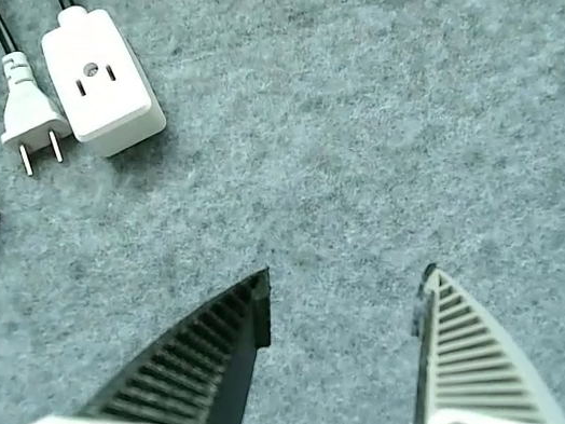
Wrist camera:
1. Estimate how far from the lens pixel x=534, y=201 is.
17 centimeters
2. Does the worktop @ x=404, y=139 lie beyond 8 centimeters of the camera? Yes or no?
Yes
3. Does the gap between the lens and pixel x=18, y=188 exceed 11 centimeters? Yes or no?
Yes
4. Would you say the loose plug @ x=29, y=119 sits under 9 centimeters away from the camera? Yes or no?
No
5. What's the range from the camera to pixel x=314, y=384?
17 centimeters
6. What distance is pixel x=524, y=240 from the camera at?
17 centimeters
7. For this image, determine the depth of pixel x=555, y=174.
17 centimeters
